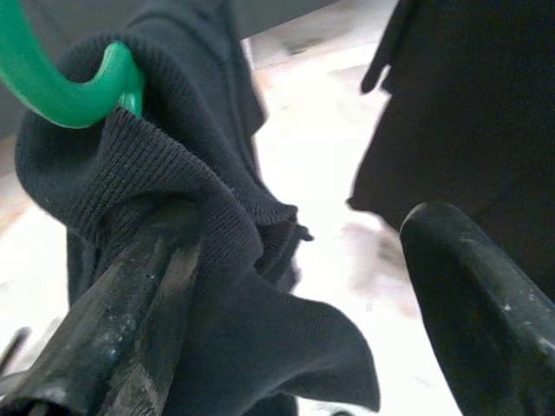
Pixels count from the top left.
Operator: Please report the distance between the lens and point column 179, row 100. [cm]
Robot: 9.4
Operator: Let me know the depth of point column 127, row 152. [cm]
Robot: 7.8
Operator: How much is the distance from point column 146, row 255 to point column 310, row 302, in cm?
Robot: 8.8
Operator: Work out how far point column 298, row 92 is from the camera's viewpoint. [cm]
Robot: 92.8
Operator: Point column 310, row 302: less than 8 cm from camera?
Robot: No
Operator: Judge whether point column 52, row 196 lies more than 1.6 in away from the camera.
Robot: Yes
